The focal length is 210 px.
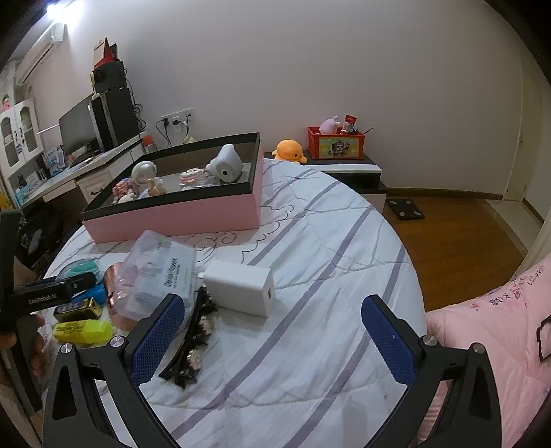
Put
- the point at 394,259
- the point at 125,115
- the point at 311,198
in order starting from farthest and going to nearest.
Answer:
the point at 125,115 → the point at 311,198 → the point at 394,259

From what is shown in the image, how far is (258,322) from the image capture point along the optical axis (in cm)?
15.3

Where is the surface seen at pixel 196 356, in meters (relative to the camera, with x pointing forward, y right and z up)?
(0.129, -0.053, -0.087)

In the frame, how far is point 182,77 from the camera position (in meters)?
0.97

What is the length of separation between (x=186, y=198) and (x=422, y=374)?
0.781 feet

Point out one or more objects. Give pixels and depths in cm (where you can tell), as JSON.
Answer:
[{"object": "red crate", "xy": [336, 146], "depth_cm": 111.3}, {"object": "white charger block", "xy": [241, 286], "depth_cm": 14.0}, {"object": "black hair clip", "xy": [196, 341], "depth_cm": 13.6}, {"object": "clear lidded box", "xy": [162, 272]}]

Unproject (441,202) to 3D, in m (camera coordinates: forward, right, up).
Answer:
(1.447, 1.539, 0.307)

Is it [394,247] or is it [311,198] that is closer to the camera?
[394,247]

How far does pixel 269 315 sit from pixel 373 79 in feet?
4.97

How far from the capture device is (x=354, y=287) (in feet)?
0.55

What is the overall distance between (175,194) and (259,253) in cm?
11.3

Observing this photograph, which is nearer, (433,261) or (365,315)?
(365,315)

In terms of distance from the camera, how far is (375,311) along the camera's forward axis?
0.09m

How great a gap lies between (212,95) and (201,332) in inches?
53.56

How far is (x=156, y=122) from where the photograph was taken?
3.755 feet

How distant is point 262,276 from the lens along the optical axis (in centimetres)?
14.5

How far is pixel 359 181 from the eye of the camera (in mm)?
1092

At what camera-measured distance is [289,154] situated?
3.504ft
